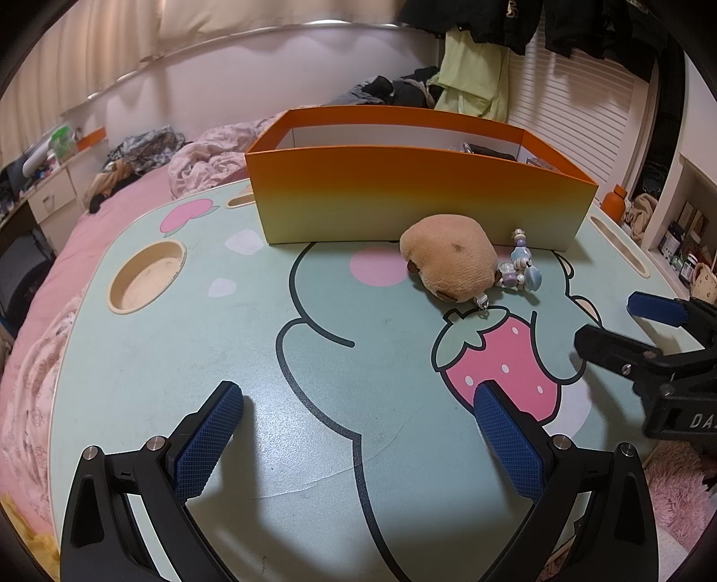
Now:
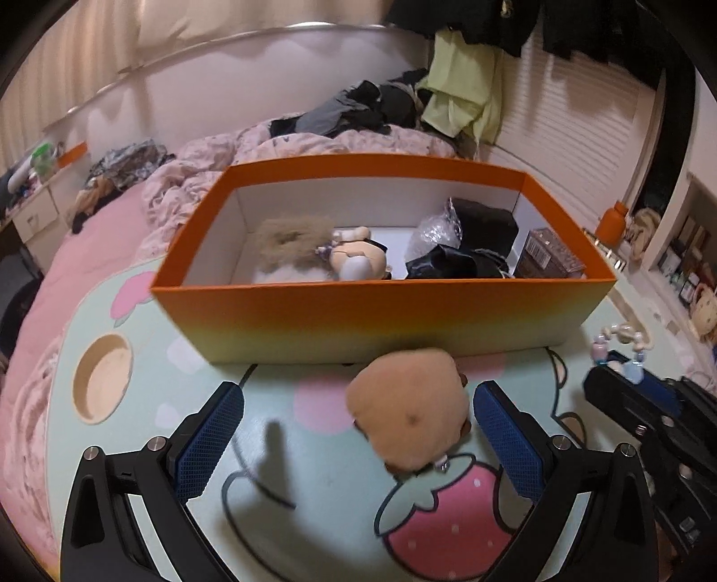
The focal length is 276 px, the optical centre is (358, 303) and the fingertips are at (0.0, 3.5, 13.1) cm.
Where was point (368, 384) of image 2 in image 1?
[419, 228]
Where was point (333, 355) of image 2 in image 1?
[383, 228]
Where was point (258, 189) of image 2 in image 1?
[309, 130]
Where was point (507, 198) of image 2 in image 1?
[511, 148]
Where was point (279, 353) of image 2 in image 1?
[339, 223]
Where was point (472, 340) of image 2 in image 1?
[492, 224]
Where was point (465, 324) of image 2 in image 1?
[487, 198]
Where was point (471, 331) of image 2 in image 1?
[492, 208]
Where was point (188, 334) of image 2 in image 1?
[261, 207]
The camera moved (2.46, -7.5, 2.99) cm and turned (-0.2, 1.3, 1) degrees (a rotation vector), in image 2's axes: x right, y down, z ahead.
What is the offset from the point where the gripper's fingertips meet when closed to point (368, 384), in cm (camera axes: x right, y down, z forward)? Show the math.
In image 1: (419, 228)
Lens distortion: small
With the camera's turn undone = (419, 228) rotated by (0.2, -1.3, -1) degrees = (411, 226)
Parallax in y = 226 - 384 = -158 px
Pixels from centre = 226 - 303 = -77 px
Depth = (focal length * move down - pixels from centre * move ahead) / parallax = (276 * (-7.5) - (-77) * 2.99) / (-158) = (-2070 - (-230.23)) / (-158) = -1839.77 / (-158) = 11.6 cm
Right of the camera = (x - centre x) * depth / focal length = (368 - 358) * 11.6 / 276 = 0.4 cm
Down from the camera = (y - centre y) * depth / focal length = (384 - 303) * 11.6 / 276 = 3.4 cm
Offset = (right, down, depth) - fingertips = (0.4, 3.4, 11.6) - (0.0, 3.5, 13.1) = (0.4, -0.1, -1.5) cm
Between the fingers? yes
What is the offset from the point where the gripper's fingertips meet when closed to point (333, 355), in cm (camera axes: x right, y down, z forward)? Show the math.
In image 1: (383, 228)
Lens distortion: small
With the camera's turn undone = (383, 228) rotated by (0.2, -1.3, -1) degrees = (375, 227)
Parallax in y = 227 - 355 = -128 px
Pixels from centre = 227 - 303 = -76 px
Depth = (focal length * move down - pixels from centre * move ahead) / parallax = (276 * (-7.5) - (-76) * 2.99) / (-128) = (-2070 - (-227.24)) / (-128) = -1842.76 / (-128) = 14.4 cm
Right of the camera = (x - centre x) * depth / focal length = (333 - 358) * 14.4 / 276 = -1.3 cm
Down from the camera = (y - centre y) * depth / focal length = (355 - 303) * 14.4 / 276 = 2.7 cm
Offset = (right, down, depth) - fingertips = (-1.3, 2.7, 14.4) - (0.0, 3.5, 13.1) = (-1.3, -0.8, 1.3) cm
Between the fingers? no
